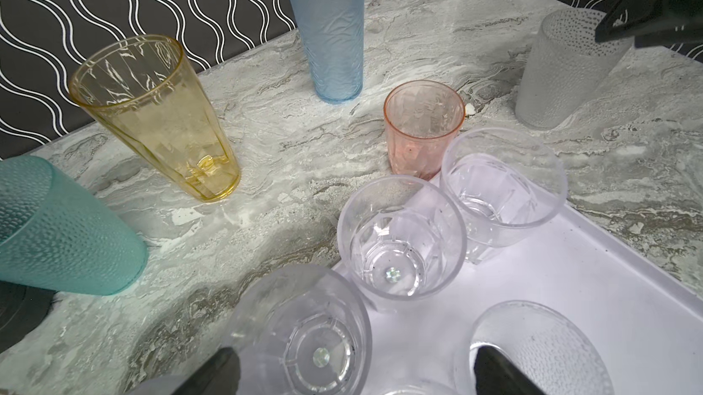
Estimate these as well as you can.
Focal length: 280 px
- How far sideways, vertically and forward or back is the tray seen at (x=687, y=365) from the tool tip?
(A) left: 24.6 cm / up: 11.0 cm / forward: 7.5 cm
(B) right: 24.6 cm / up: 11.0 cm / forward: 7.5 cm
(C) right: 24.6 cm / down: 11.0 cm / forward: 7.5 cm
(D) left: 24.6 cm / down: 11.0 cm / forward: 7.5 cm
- C
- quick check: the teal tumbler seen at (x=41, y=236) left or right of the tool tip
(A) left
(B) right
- A
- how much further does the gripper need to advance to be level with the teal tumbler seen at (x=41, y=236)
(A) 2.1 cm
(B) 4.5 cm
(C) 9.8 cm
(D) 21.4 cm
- C
